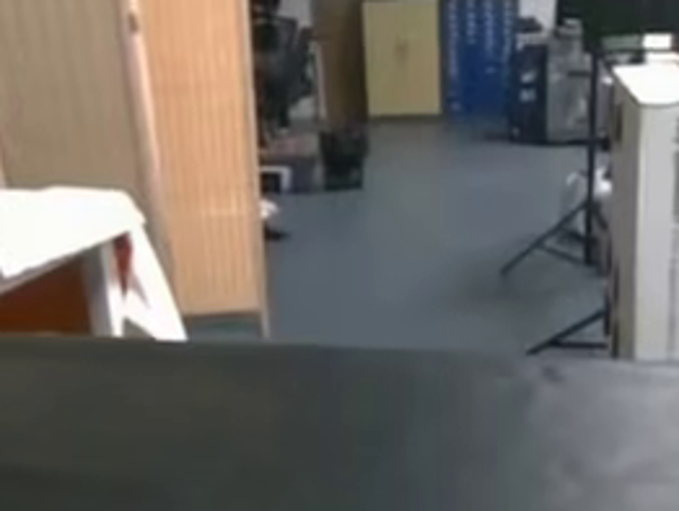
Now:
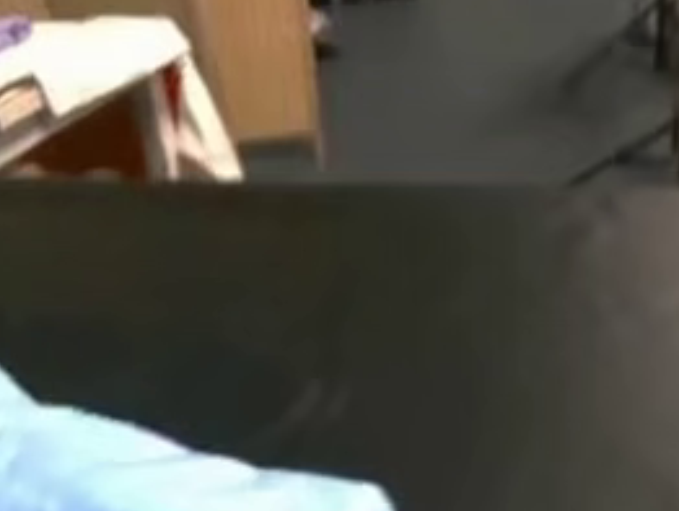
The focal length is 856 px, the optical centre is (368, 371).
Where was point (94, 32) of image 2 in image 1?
[49, 200]
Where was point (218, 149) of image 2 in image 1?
[165, 318]
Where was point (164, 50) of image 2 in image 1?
[118, 220]
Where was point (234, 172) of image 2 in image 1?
[180, 339]
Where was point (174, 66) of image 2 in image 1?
[127, 236]
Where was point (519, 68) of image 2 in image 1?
[457, 257]
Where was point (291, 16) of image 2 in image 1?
[243, 199]
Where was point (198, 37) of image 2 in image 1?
[152, 213]
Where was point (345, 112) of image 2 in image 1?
[291, 291]
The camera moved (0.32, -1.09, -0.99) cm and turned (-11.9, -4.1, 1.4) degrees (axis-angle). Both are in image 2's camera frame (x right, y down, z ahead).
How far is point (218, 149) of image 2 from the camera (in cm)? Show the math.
Same point in image 1: (165, 318)
Lens distortion: small
Corrected for the turn = (165, 318) rotated by (11.9, 4.1, -1.4) degrees = (220, 141)
Disparity in y = 141 − 149 = -8 px, too small to triangulate
Estimated depth ≈ 135.4 cm
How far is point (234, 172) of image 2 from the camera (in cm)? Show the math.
Same point in image 1: (180, 339)
Lens distortion: small
Corrected for the turn = (180, 339) rotated by (11.9, 4.1, -1.4) degrees = (236, 163)
Disparity in y = 163 − 172 = -9 px, too small to triangulate
Estimated depth ≈ 137.1 cm
